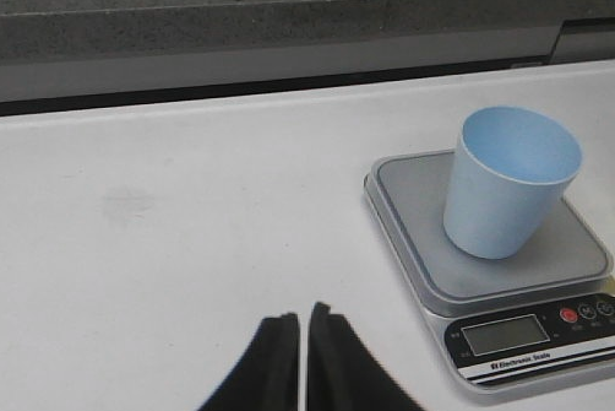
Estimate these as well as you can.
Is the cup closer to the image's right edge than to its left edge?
yes

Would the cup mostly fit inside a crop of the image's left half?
no

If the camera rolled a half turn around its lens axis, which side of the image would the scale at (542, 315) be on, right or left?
left

